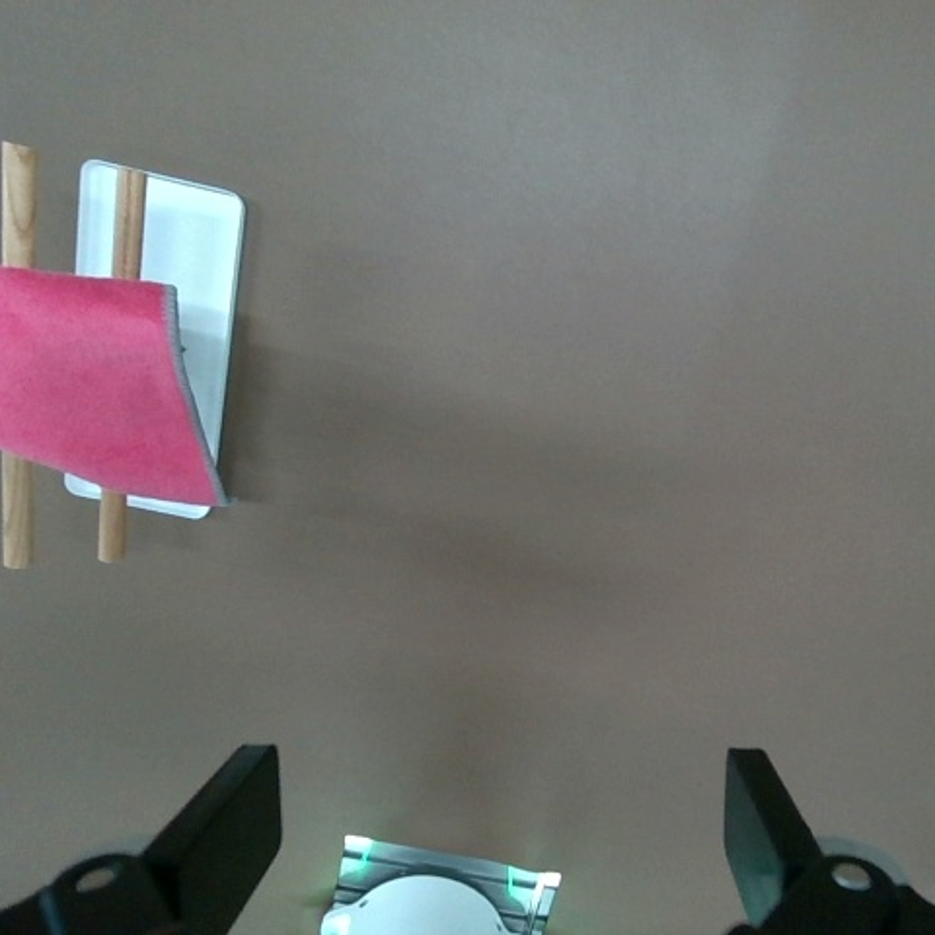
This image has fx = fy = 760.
how far should the hand go to the side and up or down to be in front of the pink-red towel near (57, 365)
=> Left 26.1cm and up 10.1cm.
Estimate how far from the lens the pink-red towel is.
=> 40.7cm.
